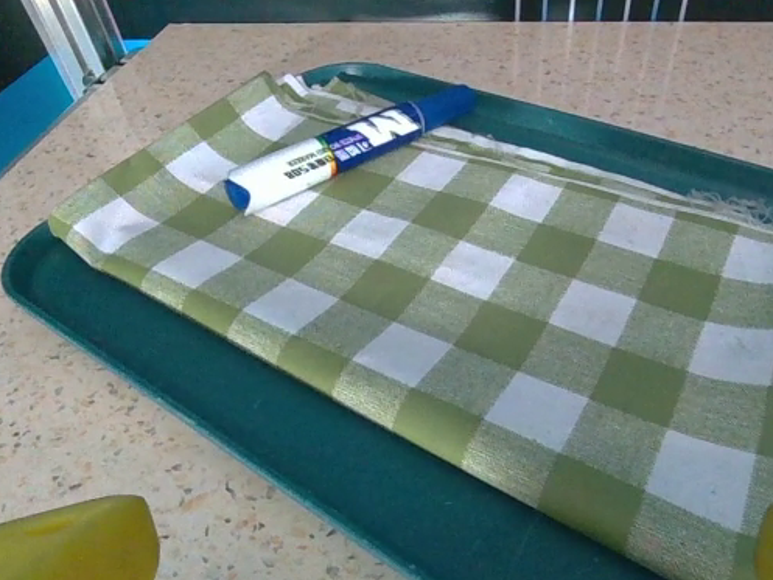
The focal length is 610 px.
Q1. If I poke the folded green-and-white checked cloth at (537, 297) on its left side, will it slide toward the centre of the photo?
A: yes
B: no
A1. B

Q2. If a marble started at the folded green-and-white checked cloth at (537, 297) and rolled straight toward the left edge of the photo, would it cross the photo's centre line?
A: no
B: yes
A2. B

